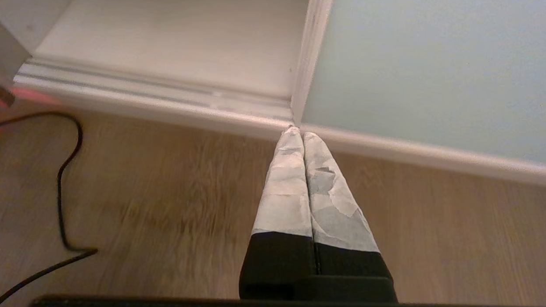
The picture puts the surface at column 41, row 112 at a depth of 79.8 cm.
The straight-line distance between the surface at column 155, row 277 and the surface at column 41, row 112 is 58.3 cm.
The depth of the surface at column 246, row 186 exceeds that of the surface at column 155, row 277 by 10.8 cm.
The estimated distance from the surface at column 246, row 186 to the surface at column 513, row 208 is 76.1 cm.
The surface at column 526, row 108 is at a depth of 59.6 cm.
